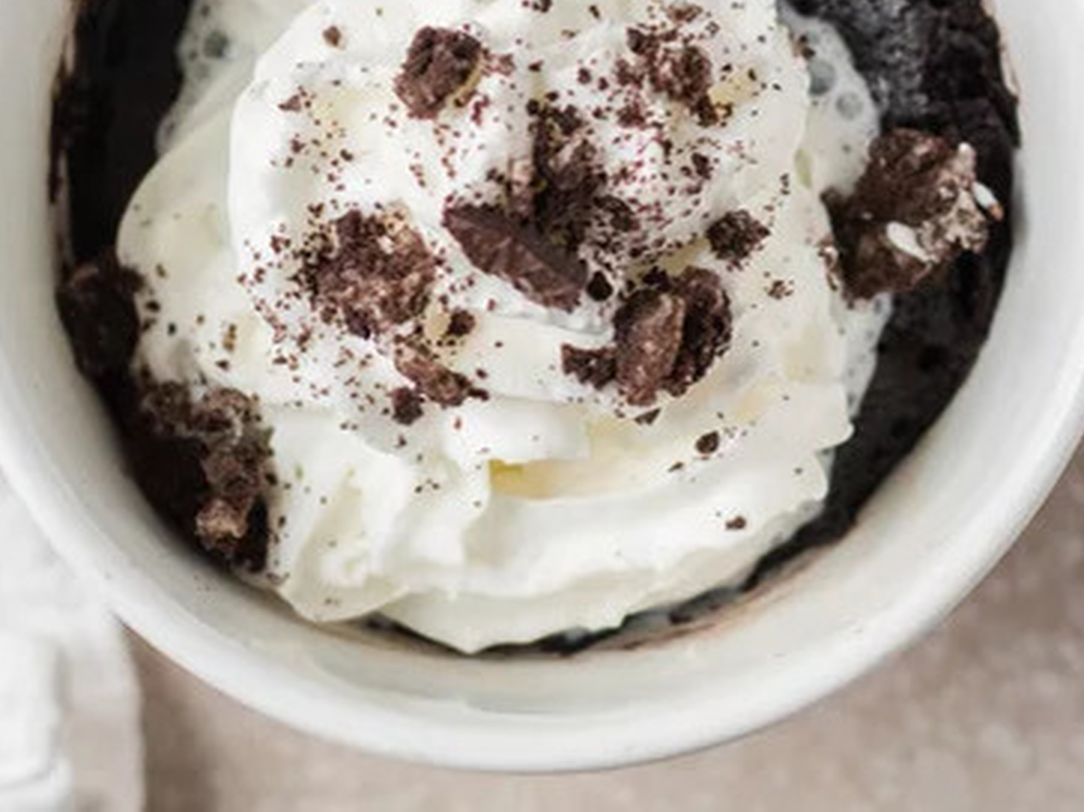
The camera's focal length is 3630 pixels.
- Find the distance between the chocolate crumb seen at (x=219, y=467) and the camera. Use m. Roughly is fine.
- About 0.31 meters from the camera.
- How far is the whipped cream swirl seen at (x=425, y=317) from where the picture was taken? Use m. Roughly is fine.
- The whipped cream swirl seen at (x=425, y=317) sits about 0.30 meters away.
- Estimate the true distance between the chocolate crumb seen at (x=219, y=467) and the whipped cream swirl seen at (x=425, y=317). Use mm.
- Best guess: 23 millimeters.
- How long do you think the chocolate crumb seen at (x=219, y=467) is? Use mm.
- Estimated 17 millimeters.
